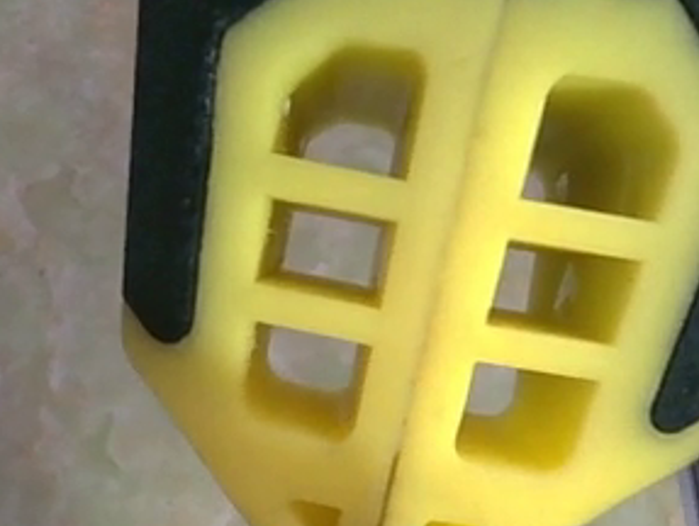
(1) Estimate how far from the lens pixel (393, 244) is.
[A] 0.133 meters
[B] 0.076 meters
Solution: [B] 0.076 meters
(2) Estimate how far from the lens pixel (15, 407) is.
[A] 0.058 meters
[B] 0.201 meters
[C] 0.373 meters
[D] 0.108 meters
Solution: [C] 0.373 meters
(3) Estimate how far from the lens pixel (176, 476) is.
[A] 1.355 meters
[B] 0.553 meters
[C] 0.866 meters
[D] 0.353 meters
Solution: [D] 0.353 meters
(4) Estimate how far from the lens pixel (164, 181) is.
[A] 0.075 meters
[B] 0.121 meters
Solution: [A] 0.075 meters
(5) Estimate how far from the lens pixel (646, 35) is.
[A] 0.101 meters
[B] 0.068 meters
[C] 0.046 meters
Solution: [B] 0.068 meters
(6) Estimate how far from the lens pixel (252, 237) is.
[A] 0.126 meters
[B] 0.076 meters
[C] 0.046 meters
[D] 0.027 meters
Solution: [B] 0.076 meters
